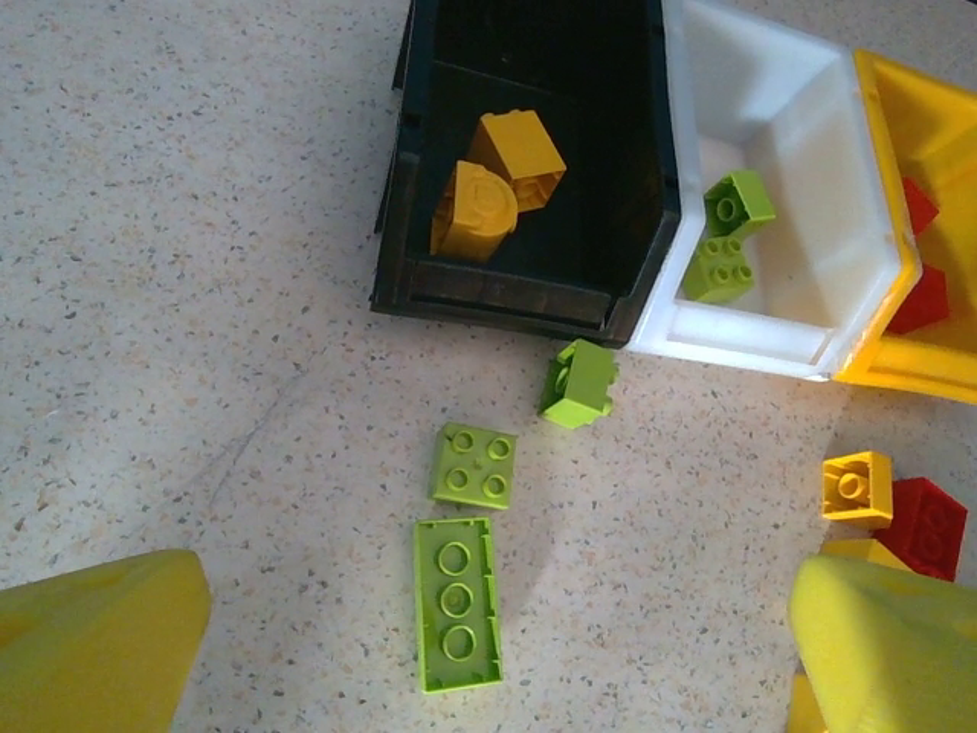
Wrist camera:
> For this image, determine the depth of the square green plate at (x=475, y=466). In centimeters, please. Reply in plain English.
From where the picture was taken, the square green plate at (x=475, y=466) is about 24.9 cm away.
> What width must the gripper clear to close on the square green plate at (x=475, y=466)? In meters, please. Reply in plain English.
Side to side, the width of the square green plate at (x=475, y=466) is about 0.034 m.
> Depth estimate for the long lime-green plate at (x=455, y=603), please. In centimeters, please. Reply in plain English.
In camera coordinates, the long lime-green plate at (x=455, y=603) has a depth of 23.8 cm.
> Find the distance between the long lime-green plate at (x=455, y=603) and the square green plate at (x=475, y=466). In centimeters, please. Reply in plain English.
Straight-line distance, the long lime-green plate at (x=455, y=603) to the square green plate at (x=475, y=466): 5.5 cm.
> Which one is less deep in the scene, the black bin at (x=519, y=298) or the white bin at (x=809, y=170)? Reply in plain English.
Between the white bin at (x=809, y=170) and the black bin at (x=519, y=298), the nearer to the camera turns out to be the black bin.
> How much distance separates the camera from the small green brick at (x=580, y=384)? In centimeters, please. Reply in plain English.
The depth of the small green brick at (x=580, y=384) is 26.3 cm.
